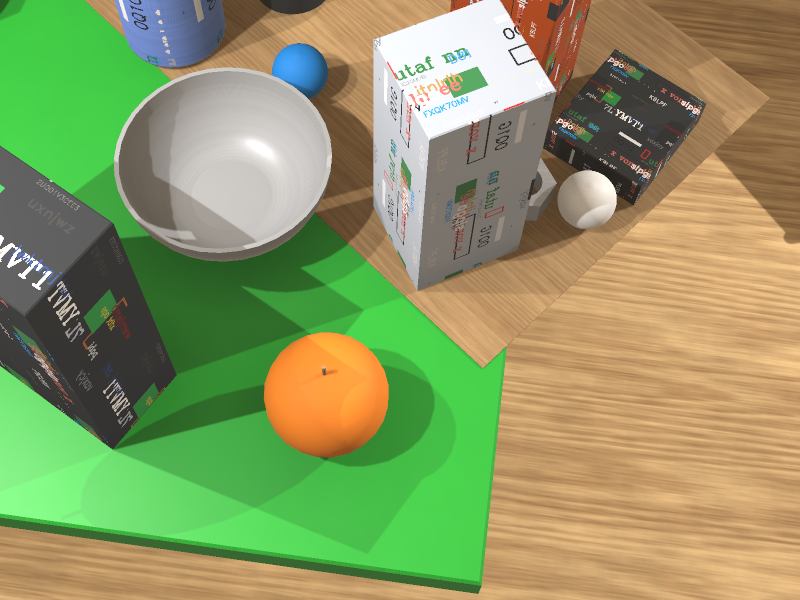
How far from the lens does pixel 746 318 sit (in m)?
1.627

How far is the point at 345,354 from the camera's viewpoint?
69.0cm

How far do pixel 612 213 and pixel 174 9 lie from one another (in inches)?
12.92

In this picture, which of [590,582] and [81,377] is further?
[590,582]

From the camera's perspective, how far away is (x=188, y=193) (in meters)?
0.805

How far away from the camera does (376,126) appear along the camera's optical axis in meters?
0.711

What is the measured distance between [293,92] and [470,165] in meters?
0.179

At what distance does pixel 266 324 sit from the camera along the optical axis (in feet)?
2.527

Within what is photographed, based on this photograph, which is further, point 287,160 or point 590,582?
point 590,582

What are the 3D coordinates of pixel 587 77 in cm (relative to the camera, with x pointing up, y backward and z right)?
(16.4, -85.9, 13.8)

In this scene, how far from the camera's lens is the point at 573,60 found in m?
0.832

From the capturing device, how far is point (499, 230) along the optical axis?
0.755m

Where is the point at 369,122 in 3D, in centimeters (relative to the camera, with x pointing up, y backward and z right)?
(12.8, -83.8, -2.2)

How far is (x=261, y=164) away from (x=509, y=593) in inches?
32.52

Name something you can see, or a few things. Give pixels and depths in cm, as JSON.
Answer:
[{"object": "box", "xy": [624, 125], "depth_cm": 81.1}]

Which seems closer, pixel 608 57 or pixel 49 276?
pixel 49 276

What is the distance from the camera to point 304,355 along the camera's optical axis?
0.689m

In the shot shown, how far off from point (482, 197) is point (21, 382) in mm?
318
